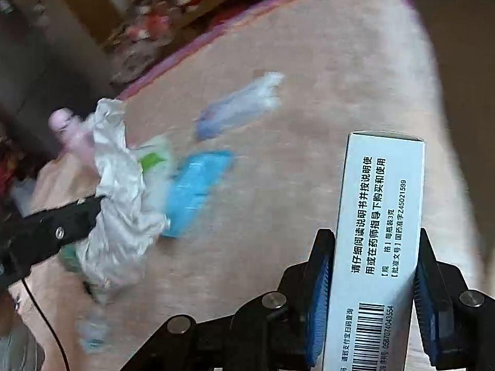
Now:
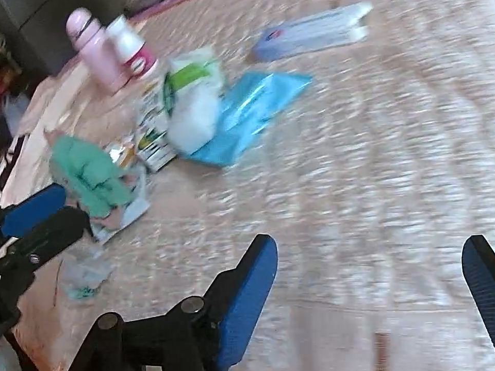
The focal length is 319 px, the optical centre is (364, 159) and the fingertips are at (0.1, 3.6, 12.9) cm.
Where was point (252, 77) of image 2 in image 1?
[190, 158]
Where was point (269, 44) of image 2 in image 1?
[207, 124]
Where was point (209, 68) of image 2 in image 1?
[164, 153]
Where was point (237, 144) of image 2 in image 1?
[180, 218]
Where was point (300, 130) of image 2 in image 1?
[228, 199]
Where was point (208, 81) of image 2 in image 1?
[164, 165]
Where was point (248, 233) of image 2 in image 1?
[198, 285]
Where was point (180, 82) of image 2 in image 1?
[145, 166]
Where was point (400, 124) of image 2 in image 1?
[300, 183]
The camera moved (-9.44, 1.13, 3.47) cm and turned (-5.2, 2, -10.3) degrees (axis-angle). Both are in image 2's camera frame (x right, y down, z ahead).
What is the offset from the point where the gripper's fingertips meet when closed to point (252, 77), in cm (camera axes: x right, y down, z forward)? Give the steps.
Match in image 1: (190, 158)
Lens distortion: too large to triangulate
Depth ≈ 27.0 cm
Right of the camera ≈ -10.1 cm
Down from the camera ≈ -7.5 cm
From the fingertips = (right, down, depth) − fingertips = (-10.1, -7.5, 27.0) − (0.1, 3.6, 12.9) = (-10.2, -11.1, 14.1) cm
Between the fingers? no
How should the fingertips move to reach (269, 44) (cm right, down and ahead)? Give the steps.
Match in image 1: (207, 124)
Lens distortion: too large to triangulate
Depth ≈ 31.3 cm
Right of the camera ≈ -10.1 cm
Down from the camera ≈ -12.3 cm
From the fingertips = (right, down, depth) − fingertips = (-10.1, -12.3, 31.3) − (0.1, 3.6, 12.9) = (-10.2, -15.9, 18.4) cm
Between the fingers? no
